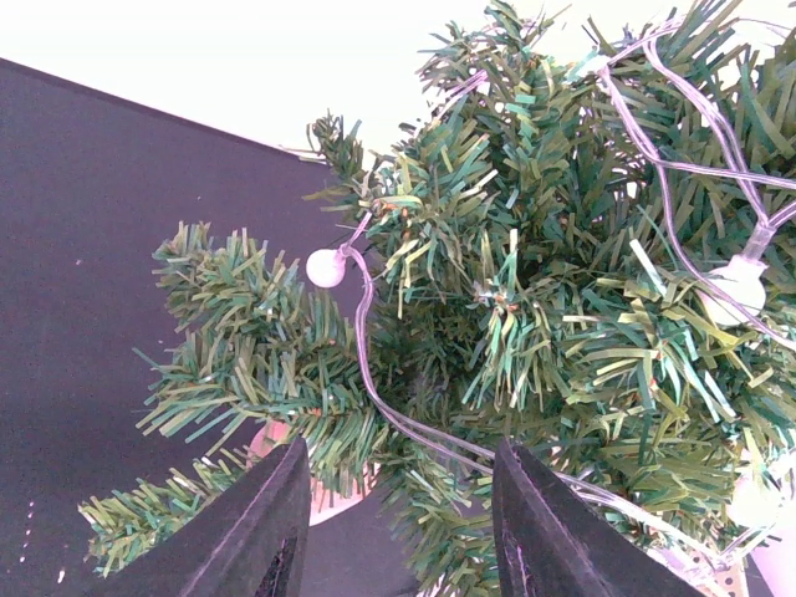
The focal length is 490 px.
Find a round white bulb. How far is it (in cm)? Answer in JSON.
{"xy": [325, 264], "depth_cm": 19.4}
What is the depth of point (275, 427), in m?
0.198
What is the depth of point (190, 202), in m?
0.443
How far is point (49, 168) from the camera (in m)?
0.378
